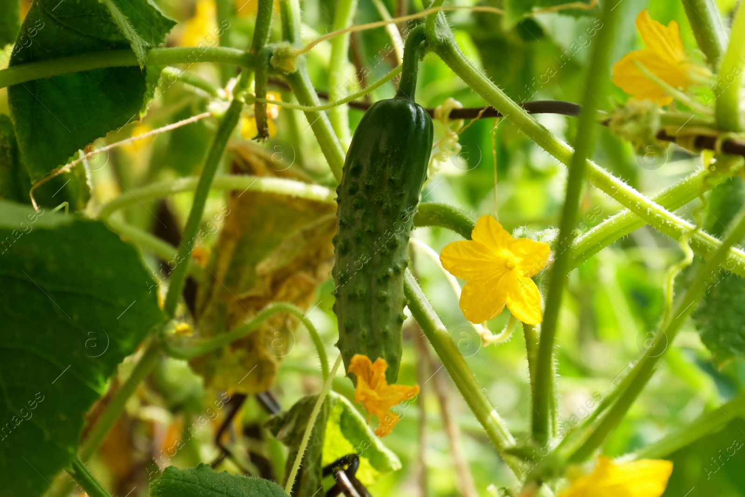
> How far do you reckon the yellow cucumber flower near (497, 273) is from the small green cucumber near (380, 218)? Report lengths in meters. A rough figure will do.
0.05 m
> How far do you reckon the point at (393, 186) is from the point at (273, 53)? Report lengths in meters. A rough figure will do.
0.08 m
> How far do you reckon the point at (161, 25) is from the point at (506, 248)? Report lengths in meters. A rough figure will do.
0.15 m
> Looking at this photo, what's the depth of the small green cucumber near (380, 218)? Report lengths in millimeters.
324 mm
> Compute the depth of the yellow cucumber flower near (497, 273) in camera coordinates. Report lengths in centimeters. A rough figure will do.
34 cm
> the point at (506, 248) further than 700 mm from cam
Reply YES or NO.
NO
